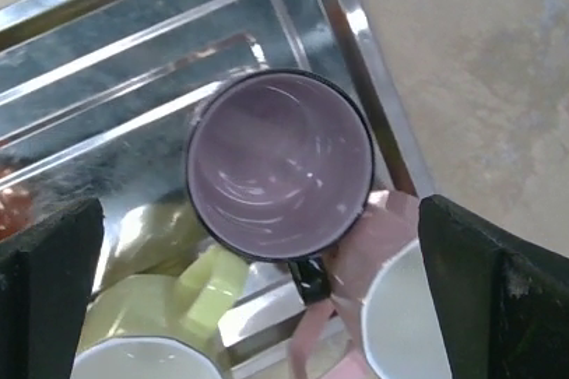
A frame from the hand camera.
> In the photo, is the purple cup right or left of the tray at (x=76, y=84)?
right
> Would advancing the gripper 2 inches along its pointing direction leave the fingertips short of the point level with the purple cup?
Yes
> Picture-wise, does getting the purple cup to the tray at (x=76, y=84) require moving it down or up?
up
